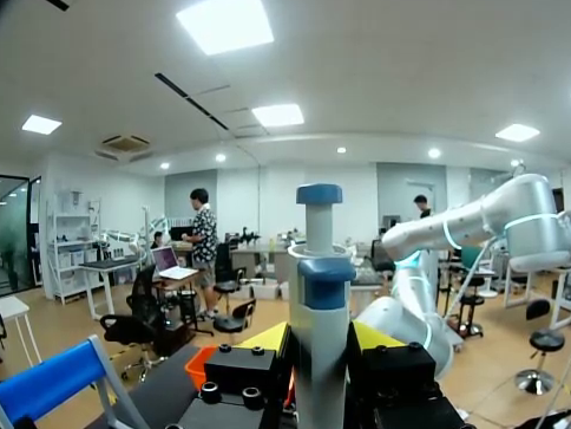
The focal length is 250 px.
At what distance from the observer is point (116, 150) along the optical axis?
3.720m

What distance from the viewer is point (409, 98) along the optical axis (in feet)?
8.056

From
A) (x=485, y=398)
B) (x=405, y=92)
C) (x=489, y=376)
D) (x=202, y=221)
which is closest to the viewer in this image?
(x=485, y=398)

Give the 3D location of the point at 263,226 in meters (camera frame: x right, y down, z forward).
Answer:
(-0.472, 0.253, 5.404)

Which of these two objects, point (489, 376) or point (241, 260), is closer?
point (489, 376)

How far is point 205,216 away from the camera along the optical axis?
2.887m

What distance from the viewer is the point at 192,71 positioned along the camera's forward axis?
6.530ft

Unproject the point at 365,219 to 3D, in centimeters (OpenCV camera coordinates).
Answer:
(169.1, 9.3, 515.2)

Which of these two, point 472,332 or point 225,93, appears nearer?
point 472,332

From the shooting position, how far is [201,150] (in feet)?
13.939

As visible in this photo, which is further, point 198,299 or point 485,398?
point 198,299

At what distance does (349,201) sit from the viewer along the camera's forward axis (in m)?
5.206

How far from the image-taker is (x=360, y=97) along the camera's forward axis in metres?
2.608

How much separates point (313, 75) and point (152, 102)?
182.8cm

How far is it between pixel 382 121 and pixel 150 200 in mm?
5518

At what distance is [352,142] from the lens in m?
4.008

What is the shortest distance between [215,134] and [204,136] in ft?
0.657

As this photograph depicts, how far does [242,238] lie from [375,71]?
360.4cm

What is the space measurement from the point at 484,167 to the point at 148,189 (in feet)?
27.378

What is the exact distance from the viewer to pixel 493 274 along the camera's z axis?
1.810 m

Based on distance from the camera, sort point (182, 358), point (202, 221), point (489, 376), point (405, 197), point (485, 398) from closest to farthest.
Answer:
point (182, 358), point (485, 398), point (489, 376), point (202, 221), point (405, 197)

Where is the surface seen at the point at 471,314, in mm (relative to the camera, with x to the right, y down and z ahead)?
(1888, 1023, 1900)

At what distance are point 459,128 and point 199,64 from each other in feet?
11.730
